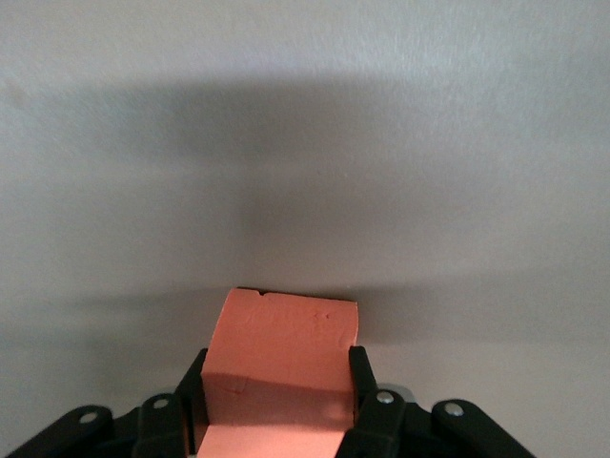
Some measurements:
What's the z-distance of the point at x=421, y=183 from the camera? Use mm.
Estimated at 162 mm.
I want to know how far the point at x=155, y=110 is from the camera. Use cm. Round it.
It's 16 cm away.
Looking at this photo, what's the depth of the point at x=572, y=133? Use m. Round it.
Roughly 0.15 m.
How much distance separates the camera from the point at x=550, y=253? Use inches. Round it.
I'd say 7 in.
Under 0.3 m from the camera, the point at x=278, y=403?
yes
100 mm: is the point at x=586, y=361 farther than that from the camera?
yes
